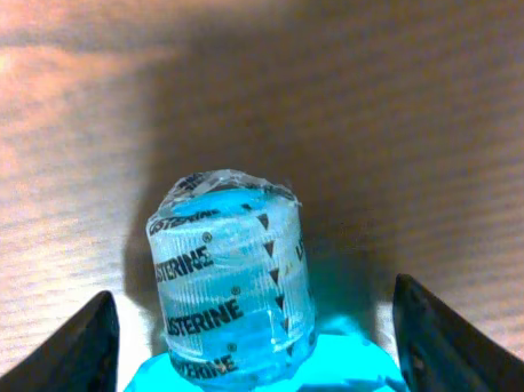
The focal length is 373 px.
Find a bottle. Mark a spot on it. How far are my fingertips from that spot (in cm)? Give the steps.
Where the fingertips would meet: pixel (244, 320), depth ~ 9.5 cm
Bottle: pixel (254, 346), depth ~ 7.4 cm
Ahead = object depth - fingertip depth = 7.4 - 9.5 = -2.1 cm
Right of the fingertips ~ 0.2 cm
Down from the fingertips ~ -0.3 cm
Straight-line distance = sqrt(ahead**2 + right**2 + down**2) = sqrt((-2.1)**2 + 0.2**2 + (-0.3)**2) = 2.1 cm
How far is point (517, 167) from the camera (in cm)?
9.2
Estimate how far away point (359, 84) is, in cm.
9.2
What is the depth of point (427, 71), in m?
0.090
